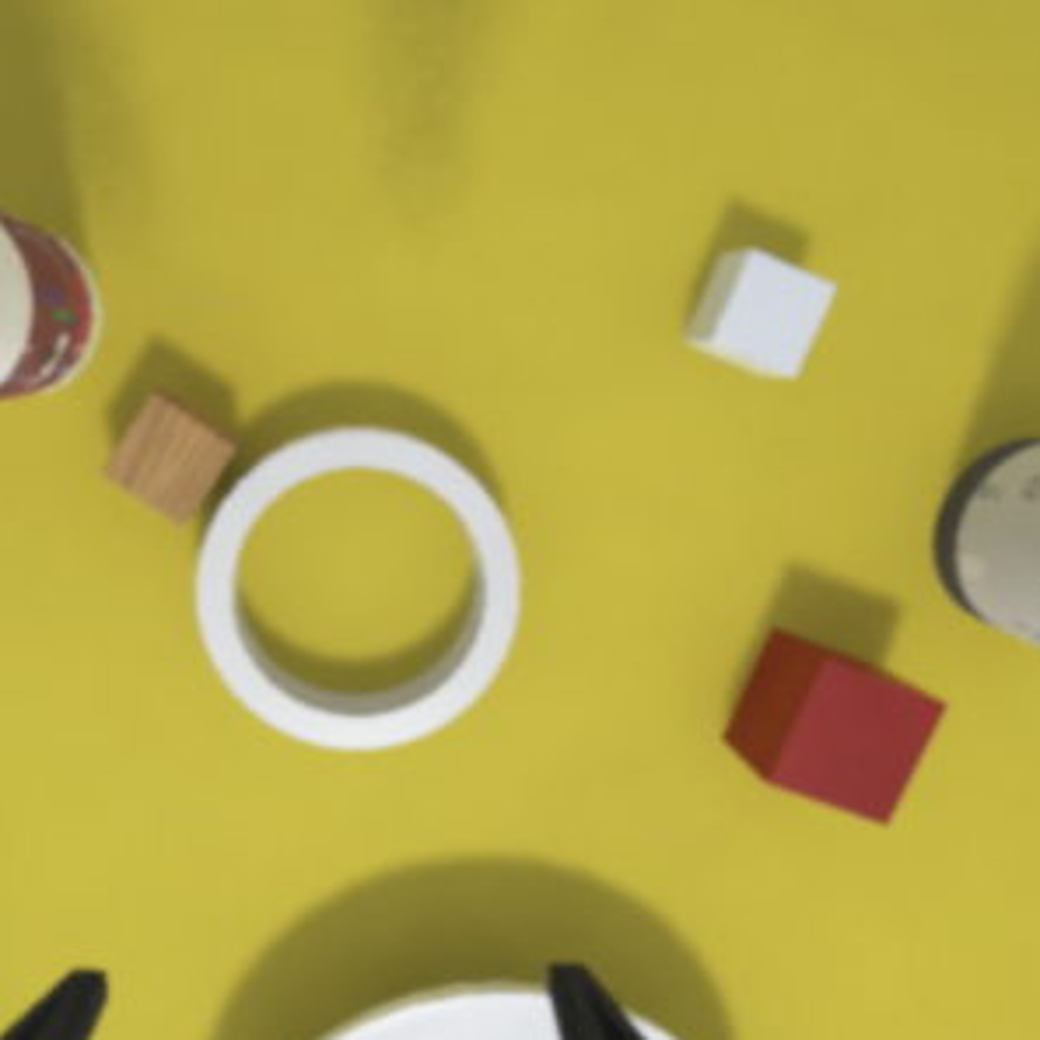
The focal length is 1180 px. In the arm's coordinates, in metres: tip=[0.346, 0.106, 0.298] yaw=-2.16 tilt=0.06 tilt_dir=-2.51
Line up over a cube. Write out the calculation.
Cube: pixel (169, 456)
Spot straight below the gripper: (321, 639)
Gap right in the picture ≈ -0.042 m
Gap up in the picture ≈ 0.061 m
Picture right, in the arm's axes = (cos(yaw), sin(yaw)) = (cos(-2.16), sin(-2.16)) = (-0.556, -0.831)
Picture up, in the arm's axes = (-sin(yaw), cos(yaw)) = (0.831, -0.556)
Move = gap right × picture right + gap up × picture up = -0.042 × (-0.556, -0.831) + 0.061 × (0.831, -0.556) = (0.074, 0.001) m
New position = tip + move = (0.346, 0.106) + (0.074, 0.001) = (0.420, 0.107) m
Length of the move = √(0.074² + 0.001²) = 0.074 m
Lined up before the move (within 0.02 m)? 0.074 ≥ 0.02, so no
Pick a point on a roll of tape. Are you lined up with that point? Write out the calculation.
Roll of tape: pixel (358, 709)
Spot straight below the gripper: (321, 639)
Gap right in the picture ≈ 0.010 m
Gap up in the picture ≈ -0.019 m
Picture right, in the arm's axes = (cos(yaw), sin(yaw)) = (cos(-2.16), sin(-2.16)) = (-0.556, -0.831)
Picture up, in the arm's axes = (-sin(yaw), cos(yaw)) = (0.831, -0.556)
Move = gap right × picture right + gap up × picture up = 0.010 × (-0.556, -0.831) + (-0.019) × (0.831, -0.556) = (-0.021, 0.002) m
New position = tip + move = (0.346, 0.106) + (-0.021, 0.002) = (0.325, 0.108) m
Length of the move = √((-0.021)² + 0.002²) = 0.021 m
Lined up (within 0.02 m)? 0.021 ≥ 0.02, so no
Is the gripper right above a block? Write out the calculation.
Block: pixel (831, 726)
Spot straight below the gripper: (321, 639)
Gap right in the picture ≈ 0.150 m
Gap up in the picture ≈ -0.020 m
Picture right, in the arm's axes = (cos(yaw), sin(yaw)) = (cos(-2.16), sin(-2.16)) = (-0.556, -0.831)
Picture up, in the arm's axes = (-sin(yaw), cos(yaw)) = (0.831, -0.556)
Move = gap right × picture right + gap up × picture up = 0.150 × (-0.556, -0.831) + (-0.020) × (0.831, -0.556) = (-0.100, -0.114) m
New position = tip + move = (0.346, 0.106) + (-0.100, -0.114) = (0.246, -0.008) m
Length of the move = √((-0.100)² + (-0.114)²) = 0.152 m
Lined up (within 0.02 m)? 0.152 ≥ 0.02, so no
